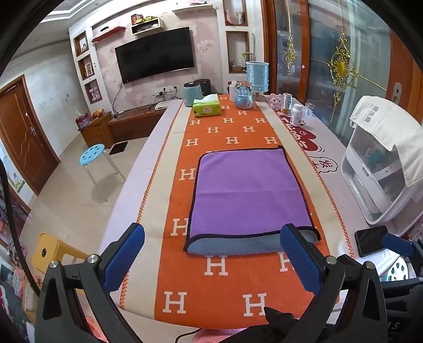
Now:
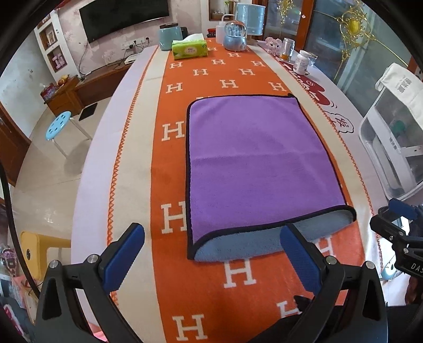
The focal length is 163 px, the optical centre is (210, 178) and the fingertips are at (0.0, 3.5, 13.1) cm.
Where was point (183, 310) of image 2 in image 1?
[173, 288]
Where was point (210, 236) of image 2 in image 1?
[198, 237]
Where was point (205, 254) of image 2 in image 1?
[194, 249]
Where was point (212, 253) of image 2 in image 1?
[199, 249]
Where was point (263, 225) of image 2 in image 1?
[237, 235]
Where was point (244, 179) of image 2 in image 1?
[230, 207]
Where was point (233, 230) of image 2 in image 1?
[215, 236]
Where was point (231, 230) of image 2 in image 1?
[214, 235]
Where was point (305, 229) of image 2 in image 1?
[269, 241]
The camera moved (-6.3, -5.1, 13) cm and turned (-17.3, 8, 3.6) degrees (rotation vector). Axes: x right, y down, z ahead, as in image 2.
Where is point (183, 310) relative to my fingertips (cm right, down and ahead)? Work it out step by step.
In image 1: (173, 288)
Lens distortion: too large to triangulate
Depth by eye ≈ 16.9 cm
Right of the camera ≈ -3.8 cm
Down from the camera ≈ 18.4 cm
From the fingertips = (right, down, depth) - fingertips = (-3.8, 18.4, 16.9) - (0.0, 3.5, 13.1) = (-3.8, 14.9, 3.8) cm
Would closing now pinch that exact spot? no
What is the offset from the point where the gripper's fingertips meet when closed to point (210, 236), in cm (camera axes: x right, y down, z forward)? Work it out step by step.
In image 1: (198, 237)
Lens distortion: small
Corrected for the turn = (198, 237) rotated by (17.3, -8, -3.6) degrees = (178, 187)
Disparity in y = 187 - 236 = -49 px
Pixels from centre = 187 - 178 = 9 px
Depth = (focal length · move down - pixels from centre · move ahead) / disparity = (163 · (-5.1) - 9 · 13) / (-49) = (-831.3 - 117) / (-49) = -948.3 / (-49) = 19.4 cm
Right of the camera ≈ 0.0 cm
Down from the camera ≈ 7.1 cm
From the fingertips = (right, down, depth) - fingertips = (0.0, 7.1, 19.4) - (0.0, 3.5, 13.1) = (0.0, 3.6, 6.3) cm
Would closing now pinch that exact spot? no
